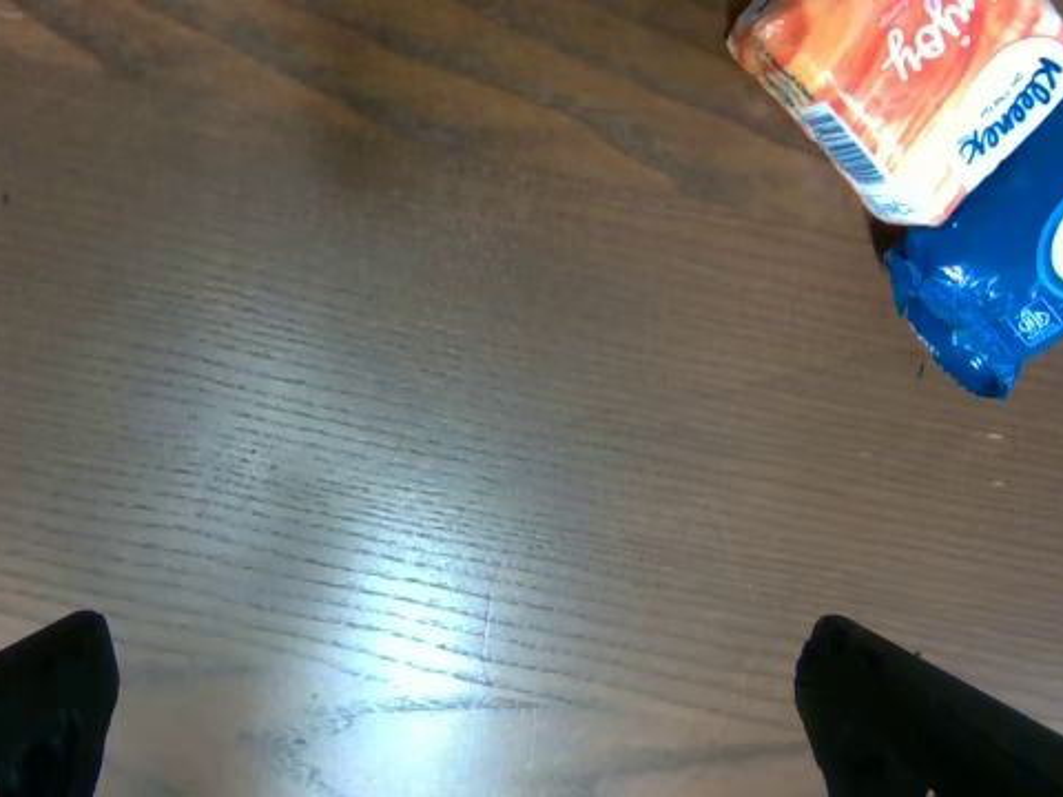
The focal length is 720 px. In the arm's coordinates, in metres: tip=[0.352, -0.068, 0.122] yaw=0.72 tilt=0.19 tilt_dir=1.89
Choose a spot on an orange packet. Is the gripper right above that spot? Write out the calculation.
Orange packet: at (917, 80)
Going straight down, the gripper lands at: (416, 387)
Gap right in the picture: about 0.122 m
Gap up in the picture: about 0.086 m
Picture right, in the arm's axes = (cos(yaw), sin(yaw)) = (cos(0.72), sin(0.72)) = (0.752, 0.659)
Picture up, in the arm's axes = (-sin(yaw), cos(yaw)) = (-0.659, 0.752)
Move = gap right * picture right + gap up * picture up = 0.122 * (0.752, 0.659) + 0.086 * (-0.659, 0.752) = (0.035, 0.145) m
New position = tip + move = (0.352, -0.068) + (0.035, 0.145) = (0.387, 0.077) m
Length of the move = sqrt(0.035^2 + 0.145^2) = 0.149 m
Lined up (within 0.02 m)? 0.149 >= 0.02, so no
